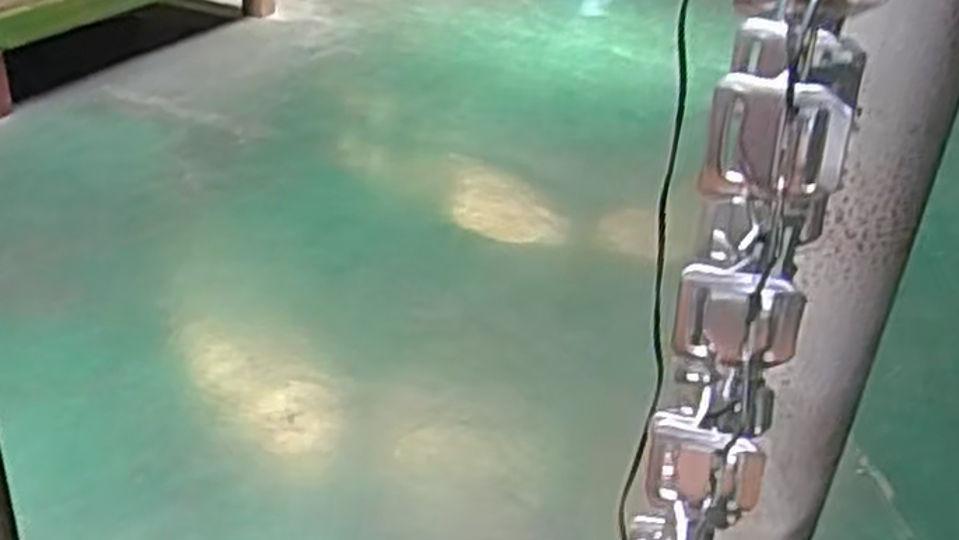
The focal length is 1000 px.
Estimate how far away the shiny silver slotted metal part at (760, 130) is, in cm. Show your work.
Opposite edges: (707, 132), (851, 132)
Physical span: about 3.8 cm
Span in the image = 851 - 707 = 144 px
Distance from the camera = focal length * physical span / span in the image = 1000 * 3.8 / 144 = 26.4 cm
